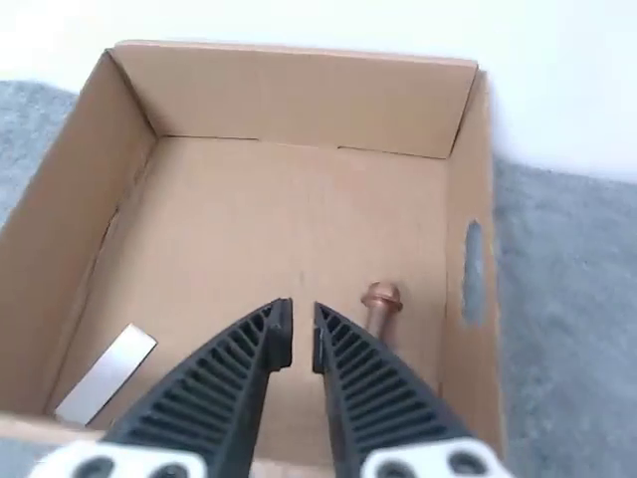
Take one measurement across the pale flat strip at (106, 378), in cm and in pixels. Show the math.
Real size ~ 1.8 cm
Endpoints: (92, 366), (119, 390)
Apparent size = sqrt((119 - 92)**2 + (390 - 366)**2) = 36 px
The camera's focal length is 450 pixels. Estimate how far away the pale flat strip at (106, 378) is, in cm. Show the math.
Depth = focal length * real size / apparent size = 450 * 1.8 / 36 = 22.5 cm
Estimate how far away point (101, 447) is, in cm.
7.5
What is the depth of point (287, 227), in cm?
25.1
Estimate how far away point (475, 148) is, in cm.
21.2
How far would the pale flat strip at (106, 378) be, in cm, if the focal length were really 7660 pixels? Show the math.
Depth = focal length * real size / apparent size = 7660 * 1.8 / 36 = 383.0 cm
